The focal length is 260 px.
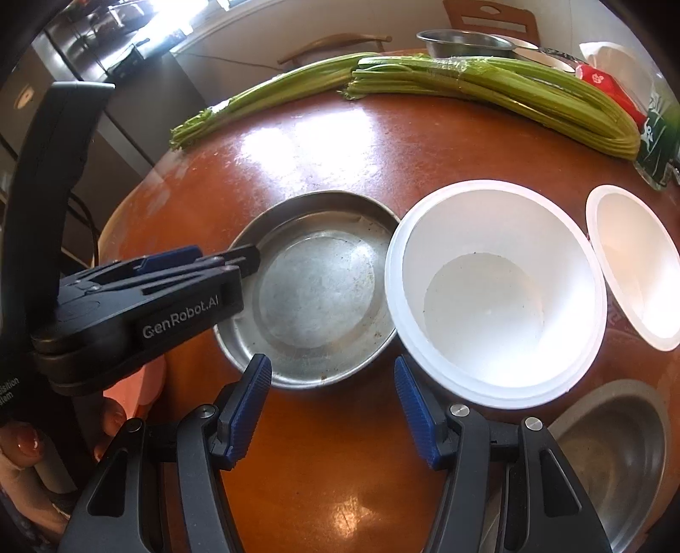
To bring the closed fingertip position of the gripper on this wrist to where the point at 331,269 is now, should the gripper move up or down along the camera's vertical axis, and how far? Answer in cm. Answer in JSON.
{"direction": "up", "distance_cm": 5.1}

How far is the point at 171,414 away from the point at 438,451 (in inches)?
7.90

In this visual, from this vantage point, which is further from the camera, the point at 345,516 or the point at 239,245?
the point at 239,245

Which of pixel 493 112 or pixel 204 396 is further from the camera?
pixel 493 112

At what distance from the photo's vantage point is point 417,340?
0.301 feet

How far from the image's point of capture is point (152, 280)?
0.089 meters

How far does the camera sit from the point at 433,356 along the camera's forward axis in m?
0.087

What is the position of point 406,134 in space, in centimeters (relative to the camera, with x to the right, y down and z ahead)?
(7.2, -15.8, 22.4)

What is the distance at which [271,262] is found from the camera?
0.635 ft

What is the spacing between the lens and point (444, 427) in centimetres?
6.5

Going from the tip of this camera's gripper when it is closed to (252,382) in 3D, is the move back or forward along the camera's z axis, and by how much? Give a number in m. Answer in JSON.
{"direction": "back", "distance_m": 0.037}

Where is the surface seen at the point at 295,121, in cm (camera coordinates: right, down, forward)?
(-5.4, -22.9, 29.9)

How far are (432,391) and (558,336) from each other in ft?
0.256

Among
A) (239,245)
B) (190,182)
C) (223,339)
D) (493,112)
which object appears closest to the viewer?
(223,339)

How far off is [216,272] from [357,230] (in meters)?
0.113

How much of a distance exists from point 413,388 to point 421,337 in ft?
0.061

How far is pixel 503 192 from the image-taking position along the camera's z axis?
10.7 cm

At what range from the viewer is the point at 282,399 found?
0.150 meters

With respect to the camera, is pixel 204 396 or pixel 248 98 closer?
pixel 204 396

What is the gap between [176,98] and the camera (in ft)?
2.345

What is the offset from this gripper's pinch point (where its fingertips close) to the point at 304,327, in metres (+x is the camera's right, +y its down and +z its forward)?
(-0.021, -0.013, 0.035)

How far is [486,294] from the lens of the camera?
14.0 cm

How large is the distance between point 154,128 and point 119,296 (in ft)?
3.283

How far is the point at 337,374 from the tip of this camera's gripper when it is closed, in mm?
19

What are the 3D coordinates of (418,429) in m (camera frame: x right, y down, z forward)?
(0.028, 0.046, 0.076)

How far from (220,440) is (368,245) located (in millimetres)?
147

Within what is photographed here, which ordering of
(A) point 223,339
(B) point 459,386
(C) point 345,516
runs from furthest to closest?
(A) point 223,339, (C) point 345,516, (B) point 459,386
